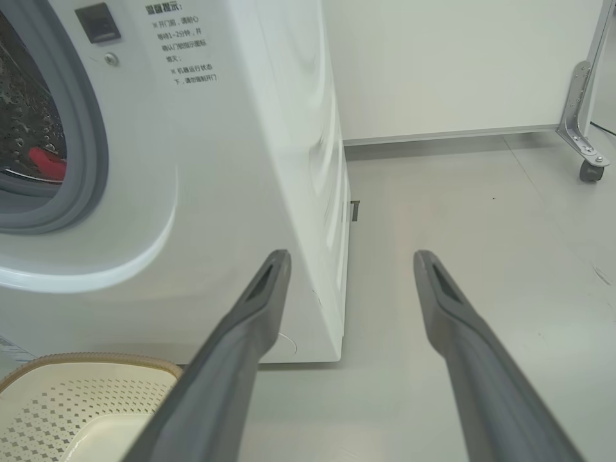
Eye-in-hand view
Between the white washing machine @ (237, 161) and the spot at (242, 76), which is at greater depth? Answer in a sentence.
The white washing machine @ (237, 161) sits farther back.
the spot at (431, 120) further than 300 mm from cam
Write 1 for yes and 0 for no.
1
How far does the white washing machine @ (237, 161) sit from the castor @ (589, 170)? Tell me briefly.
Roughly 800 mm in a straight line.
I'm checking: the castor @ (589, 170) further than 280 mm from the camera? Write 1 for yes and 0 for no.
1
What distance is the spot at (414, 220) from the camera at? Tell me briefly.
Close to 700 mm.
Need the closer of the spot at (216, 218) and the spot at (40, 307) to the camera. Answer in a sentence.
The spot at (216, 218) is nearer.
distance the spot at (242, 76) and the spot at (216, 218)
Tell me briefly.
Around 125 mm.
